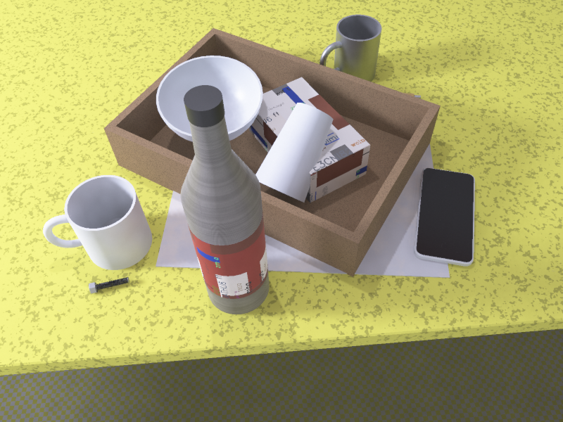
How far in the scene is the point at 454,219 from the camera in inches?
27.29

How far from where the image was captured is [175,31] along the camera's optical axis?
0.975 m

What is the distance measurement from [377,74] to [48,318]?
2.029 feet

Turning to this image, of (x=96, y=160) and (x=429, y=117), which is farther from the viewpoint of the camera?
(x=96, y=160)

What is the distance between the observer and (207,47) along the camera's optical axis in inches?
33.05

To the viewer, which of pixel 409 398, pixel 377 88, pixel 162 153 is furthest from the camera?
pixel 409 398

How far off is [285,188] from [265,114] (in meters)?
0.137

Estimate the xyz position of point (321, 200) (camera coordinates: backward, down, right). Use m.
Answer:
(-0.726, -0.014, 0.054)

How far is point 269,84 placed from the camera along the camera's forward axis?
0.859 metres

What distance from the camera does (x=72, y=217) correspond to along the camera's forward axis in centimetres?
63.6

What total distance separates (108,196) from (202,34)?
424mm

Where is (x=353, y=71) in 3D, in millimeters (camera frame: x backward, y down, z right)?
(-846, -222, 115)

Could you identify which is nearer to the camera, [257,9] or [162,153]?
[162,153]

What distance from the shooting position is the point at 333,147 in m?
0.703

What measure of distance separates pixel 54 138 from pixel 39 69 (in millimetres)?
182

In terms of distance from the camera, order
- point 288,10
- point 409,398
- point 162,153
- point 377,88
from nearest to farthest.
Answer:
1. point 162,153
2. point 377,88
3. point 288,10
4. point 409,398

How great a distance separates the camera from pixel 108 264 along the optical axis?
663 millimetres

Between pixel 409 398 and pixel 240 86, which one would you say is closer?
pixel 240 86

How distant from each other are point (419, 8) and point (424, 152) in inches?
14.80

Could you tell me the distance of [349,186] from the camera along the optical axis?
2.428ft

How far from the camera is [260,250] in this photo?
1.816ft

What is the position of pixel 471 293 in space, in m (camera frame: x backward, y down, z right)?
(-0.640, 0.100, 0.228)

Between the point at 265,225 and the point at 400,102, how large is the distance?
262 millimetres
